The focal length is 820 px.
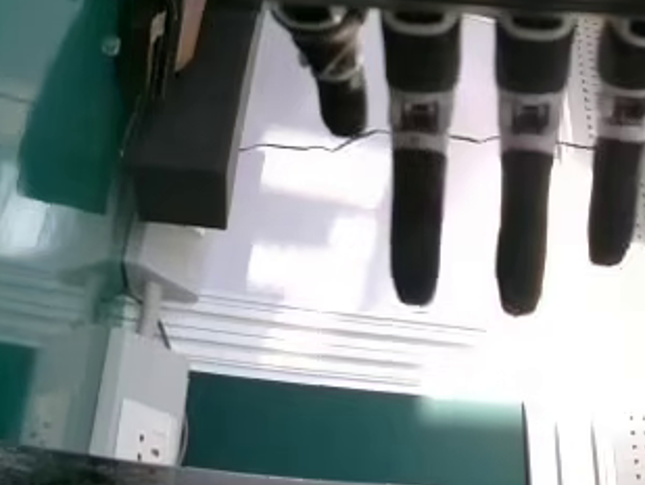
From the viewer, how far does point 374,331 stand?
114.1 cm

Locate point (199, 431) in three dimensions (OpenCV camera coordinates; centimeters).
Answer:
(-16.4, 24.6, 105.2)

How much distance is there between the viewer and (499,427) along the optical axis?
1.087 meters

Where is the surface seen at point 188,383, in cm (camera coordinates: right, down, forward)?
(-18.0, 18.7, 108.0)

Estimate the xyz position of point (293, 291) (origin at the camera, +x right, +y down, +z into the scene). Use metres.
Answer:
(-0.042, 0.069, 1.160)

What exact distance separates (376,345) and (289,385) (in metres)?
0.136

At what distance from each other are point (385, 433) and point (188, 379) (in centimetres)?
27.0

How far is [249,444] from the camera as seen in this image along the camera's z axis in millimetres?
1050

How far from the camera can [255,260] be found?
117.8 cm

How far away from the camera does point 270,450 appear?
104.9 centimetres

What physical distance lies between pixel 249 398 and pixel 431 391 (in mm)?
247

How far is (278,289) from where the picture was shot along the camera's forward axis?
3.807 feet

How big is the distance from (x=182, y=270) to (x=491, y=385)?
1.478 feet

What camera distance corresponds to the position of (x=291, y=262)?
3.883 ft

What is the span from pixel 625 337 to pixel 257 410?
0.556 metres

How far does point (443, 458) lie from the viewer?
3.474 feet

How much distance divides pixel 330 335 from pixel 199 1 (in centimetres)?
48.3

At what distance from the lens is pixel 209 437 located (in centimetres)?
105.0
